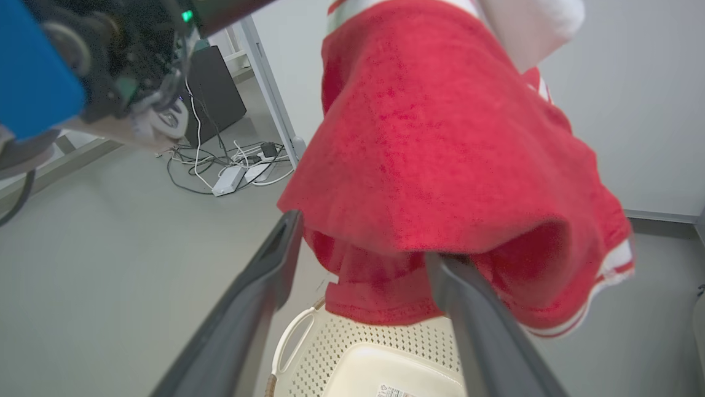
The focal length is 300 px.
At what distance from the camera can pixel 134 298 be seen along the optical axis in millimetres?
878

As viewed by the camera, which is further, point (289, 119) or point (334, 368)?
point (289, 119)

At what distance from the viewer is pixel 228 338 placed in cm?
6.4

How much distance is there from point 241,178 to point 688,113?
4.452 feet

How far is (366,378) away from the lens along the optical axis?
52.9cm

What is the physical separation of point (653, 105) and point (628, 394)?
1.544 ft

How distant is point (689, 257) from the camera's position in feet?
1.818

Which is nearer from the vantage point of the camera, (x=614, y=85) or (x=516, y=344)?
(x=516, y=344)

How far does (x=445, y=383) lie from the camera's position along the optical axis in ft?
1.595

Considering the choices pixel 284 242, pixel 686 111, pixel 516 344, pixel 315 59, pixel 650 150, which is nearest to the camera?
pixel 516 344

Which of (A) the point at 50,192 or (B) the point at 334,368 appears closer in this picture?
(B) the point at 334,368

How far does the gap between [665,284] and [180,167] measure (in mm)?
1906

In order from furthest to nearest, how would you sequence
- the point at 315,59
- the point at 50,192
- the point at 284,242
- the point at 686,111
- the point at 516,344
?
the point at 50,192 → the point at 315,59 → the point at 686,111 → the point at 284,242 → the point at 516,344

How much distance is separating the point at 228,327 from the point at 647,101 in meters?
0.692

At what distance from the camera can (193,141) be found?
1.751m

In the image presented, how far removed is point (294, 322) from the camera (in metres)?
0.471

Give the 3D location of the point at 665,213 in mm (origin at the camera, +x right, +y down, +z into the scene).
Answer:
(634, 30, 560)

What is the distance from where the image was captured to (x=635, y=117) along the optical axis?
495mm

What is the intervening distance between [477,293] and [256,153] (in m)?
1.463

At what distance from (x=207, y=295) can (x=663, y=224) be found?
1.135 metres

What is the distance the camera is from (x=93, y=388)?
2.191 feet

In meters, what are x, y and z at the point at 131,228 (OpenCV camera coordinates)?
(-0.895, 0.122, 1.226)

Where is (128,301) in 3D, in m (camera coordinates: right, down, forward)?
(-0.659, 0.301, 0.878)
